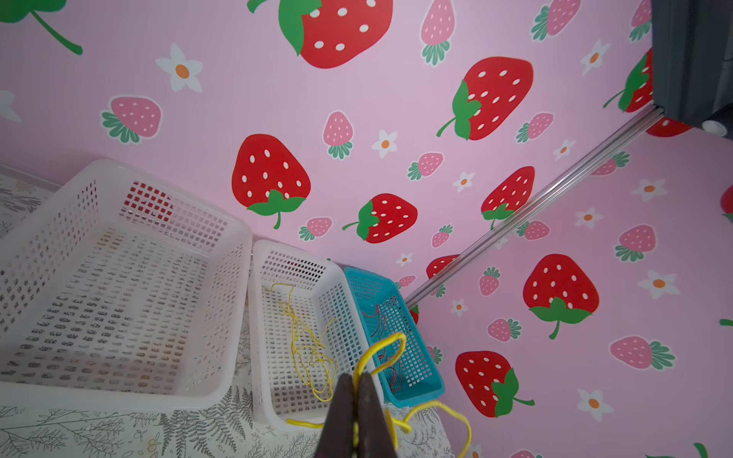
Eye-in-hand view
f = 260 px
- Checking: how far is the point at (610, 182) from my camera right now (millimetres)? No need to be exact. Don't use digits.
- seven hundred seventeen millimetres
- I'd like to know the distance between the point at (485, 57) and the point at (379, 223). (in millimetres) No need to be exact. Don't use digits.
- four hundred twenty-three millimetres
- How far away does the point at (409, 76) sit from the point where this was shot (millimetres)? No need to be exact. Don't use digits.
- five hundred five millimetres
- Distance between the point at (358, 207) and the point at (71, 158) please
(in millimetres) No need to be exact. Don't use digits.
- five hundred fifty-eight millimetres
- Depth estimate for the point at (71, 158), please. (in millimetres) No need to be exact. Don't use digits.
- four hundred forty-four millimetres
- Not the pixel distance, the real one: how far is the point at (610, 182) from the point at (409, 76) (millimetres)? No need to be exact. Don't use digits.
- six hundred sixty millimetres
- Tell me the distance from the camera to the point at (358, 207). (in millimetres) No need to be exact. Don't use digits.
- six hundred eighty-seven millimetres
